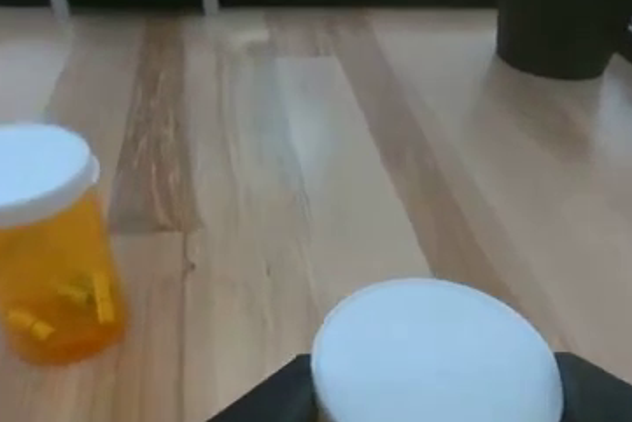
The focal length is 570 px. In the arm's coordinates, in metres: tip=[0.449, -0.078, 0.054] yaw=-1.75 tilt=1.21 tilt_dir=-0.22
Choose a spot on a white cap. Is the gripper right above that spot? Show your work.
White cap: at (433, 363)
Spot straight below the gripper: (436, 375)
Gap right in the image ~ -0.003 m
Gap up in the image ~ -0.008 m (measured in the arm's xy plane; from this camera angle, the point appears above the landing spot)
Image right, in the arm's axes = (cos(yaw), sin(yaw)) = (cos(-1.75), sin(-1.75)) = (-0.178, -0.984)
Image up, in the arm's axes = (-sin(yaw), cos(yaw)) = (0.984, -0.178)
Move = gap right * image right + gap up * image up = -0.003 * (-0.178, -0.984) + (-0.008) * (0.984, -0.178) = (-0.007, 0.004) m
Goal = tip + move = (0.449, -0.078) + (-0.007, 0.004) = (0.442, -0.074) m
Length of the move = sqrt((-0.007)**2 + 0.004**2) = 0.008 m
Lined up (within 0.02 m)? 0.008 < 0.02, so yes
